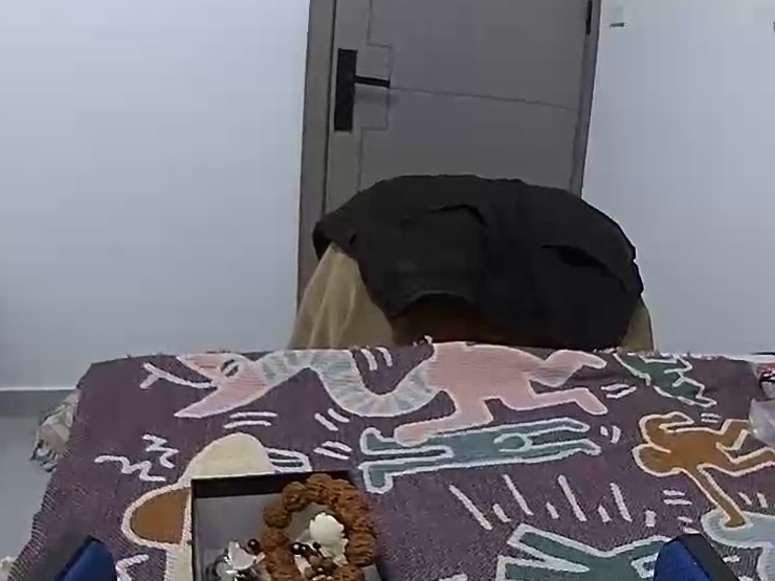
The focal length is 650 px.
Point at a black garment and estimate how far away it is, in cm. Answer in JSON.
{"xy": [547, 268], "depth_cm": 91.2}
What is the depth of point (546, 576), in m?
0.41
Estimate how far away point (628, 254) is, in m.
0.97
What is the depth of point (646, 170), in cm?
162.4
